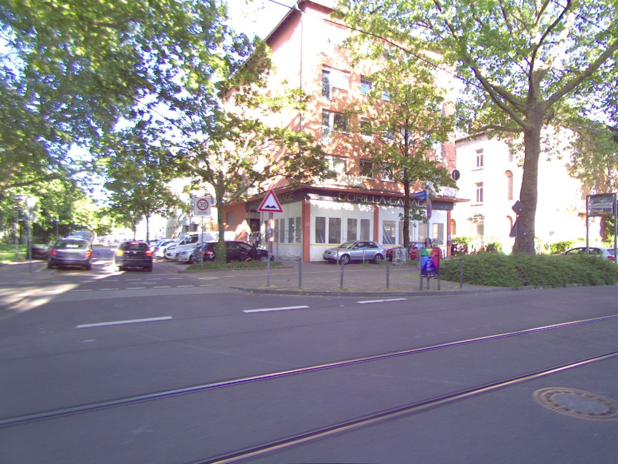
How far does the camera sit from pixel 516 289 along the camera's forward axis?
11426mm

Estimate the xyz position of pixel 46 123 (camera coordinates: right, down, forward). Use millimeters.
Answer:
(-13262, -5295, 20318)

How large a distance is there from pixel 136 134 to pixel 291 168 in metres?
8.22

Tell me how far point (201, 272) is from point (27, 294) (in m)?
6.88

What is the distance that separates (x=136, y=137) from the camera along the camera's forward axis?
2062cm

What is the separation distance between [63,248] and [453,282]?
1704cm

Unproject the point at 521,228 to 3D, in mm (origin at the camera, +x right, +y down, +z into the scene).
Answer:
(7899, -126, 13618)

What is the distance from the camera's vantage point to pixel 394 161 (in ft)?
74.2

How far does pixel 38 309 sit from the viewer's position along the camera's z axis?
8.49 metres

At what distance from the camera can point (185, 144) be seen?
2037cm

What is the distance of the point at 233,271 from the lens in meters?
16.9

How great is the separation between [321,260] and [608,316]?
1715 cm

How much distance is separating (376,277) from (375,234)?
512 inches

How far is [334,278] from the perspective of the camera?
13780 millimetres

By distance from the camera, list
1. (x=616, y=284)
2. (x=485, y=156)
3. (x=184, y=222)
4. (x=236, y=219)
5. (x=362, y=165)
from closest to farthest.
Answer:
(x=616, y=284) → (x=362, y=165) → (x=236, y=219) → (x=485, y=156) → (x=184, y=222)

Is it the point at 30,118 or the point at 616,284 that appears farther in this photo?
the point at 30,118

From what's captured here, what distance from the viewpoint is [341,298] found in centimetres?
969

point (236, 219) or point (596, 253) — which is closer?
point (596, 253)

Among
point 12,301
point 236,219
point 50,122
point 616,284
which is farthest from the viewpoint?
point 236,219

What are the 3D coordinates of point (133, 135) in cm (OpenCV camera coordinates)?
(-907, -479, 2047)

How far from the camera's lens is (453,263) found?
46.1 feet

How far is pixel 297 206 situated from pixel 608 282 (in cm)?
1720

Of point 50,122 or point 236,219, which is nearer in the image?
point 50,122
